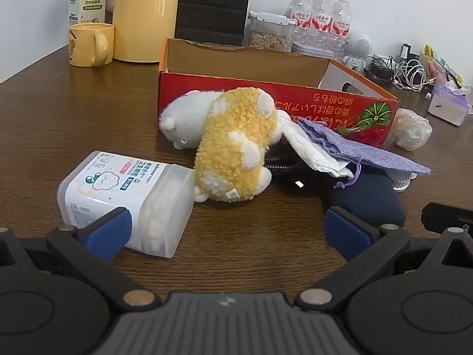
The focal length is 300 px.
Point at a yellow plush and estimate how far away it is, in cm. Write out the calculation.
Pixel: (240, 126)
Edge pixels: (225, 200), (251, 87)
Apparent size = sqrt((251 - 225)**2 + (200 - 87)**2) = 116 px
True size ~ 9.8 cm
Distance from the camera = focal length * true size / apparent size = 300 * 9.8 / 116 = 25.3 cm
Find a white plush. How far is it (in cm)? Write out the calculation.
Pixel: (182, 121)
Edge pixels: (173, 145), (197, 90)
Apparent size = sqrt((197 - 173)**2 + (145 - 90)**2) = 60 px
True size ~ 6.0 cm
Distance from the camera = focal length * true size / apparent size = 300 * 6.0 / 60 = 30.0 cm
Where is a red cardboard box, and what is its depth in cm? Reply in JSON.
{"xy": [330, 80], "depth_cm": 56.7}
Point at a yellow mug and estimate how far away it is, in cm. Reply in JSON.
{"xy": [89, 40], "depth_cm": 51.5}
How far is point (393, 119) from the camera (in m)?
0.394
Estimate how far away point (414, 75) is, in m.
0.828
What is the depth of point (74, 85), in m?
0.450
